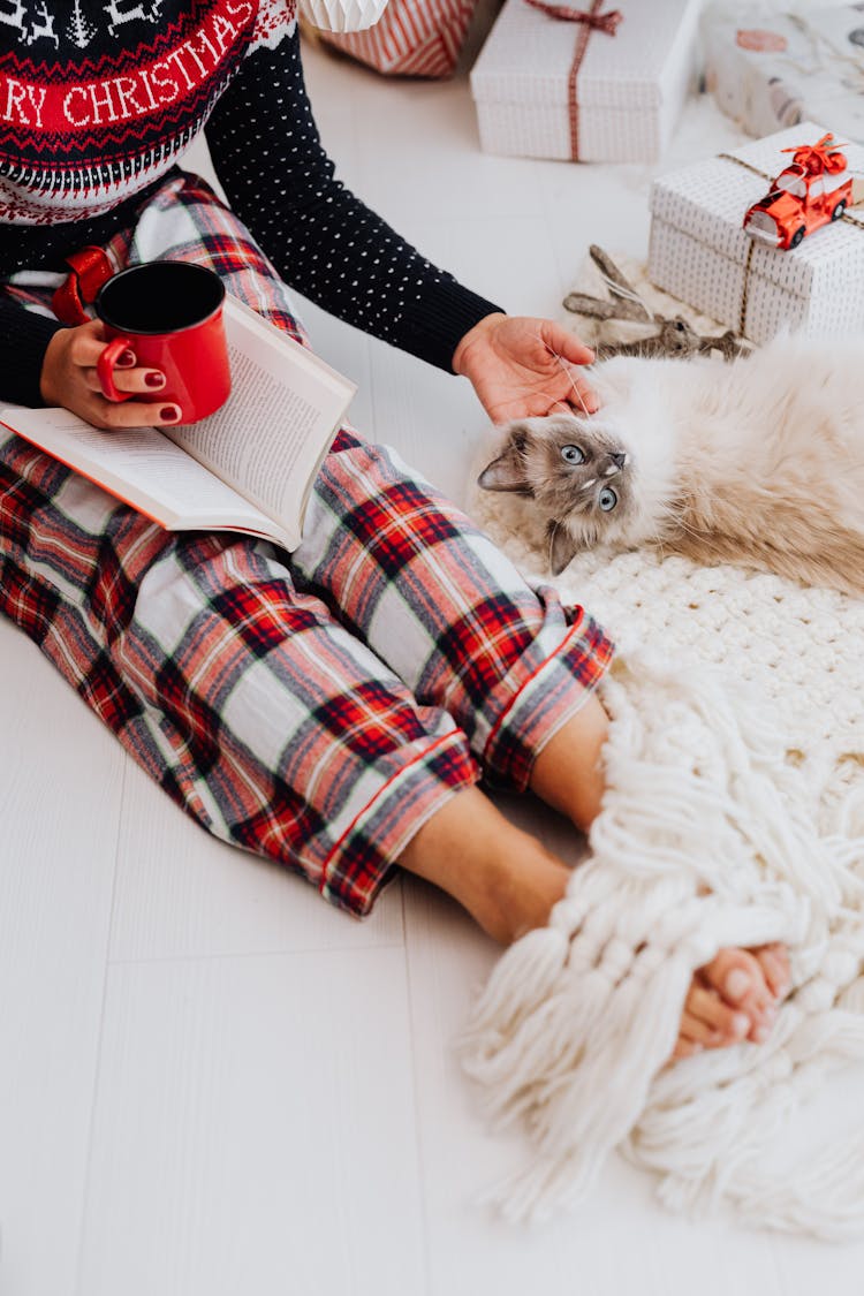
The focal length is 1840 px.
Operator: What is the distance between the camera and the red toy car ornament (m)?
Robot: 1.68
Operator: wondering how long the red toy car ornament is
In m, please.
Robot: 0.11
